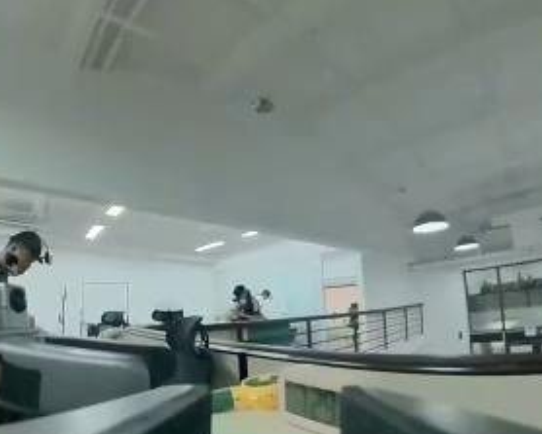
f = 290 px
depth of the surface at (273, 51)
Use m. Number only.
2.81

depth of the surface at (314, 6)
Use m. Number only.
2.33

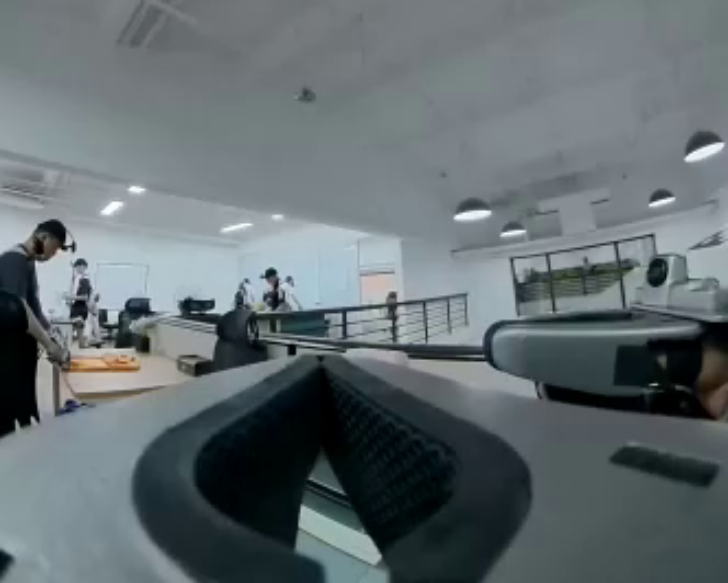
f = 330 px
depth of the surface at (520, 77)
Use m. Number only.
3.34

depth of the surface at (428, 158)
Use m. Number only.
5.07

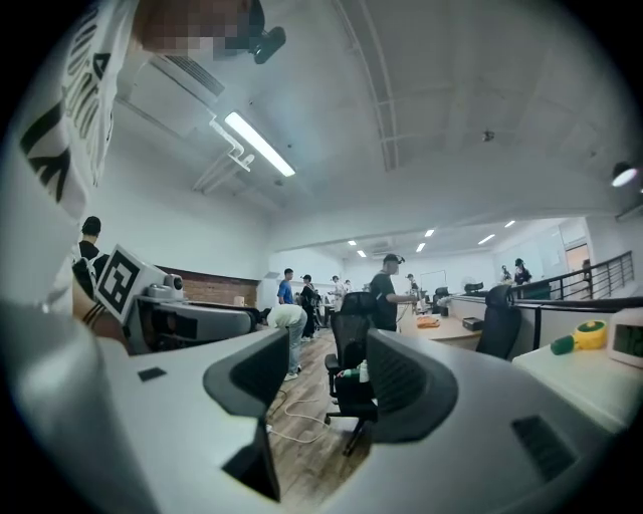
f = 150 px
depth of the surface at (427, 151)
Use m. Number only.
2.21

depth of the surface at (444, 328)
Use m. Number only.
1.23

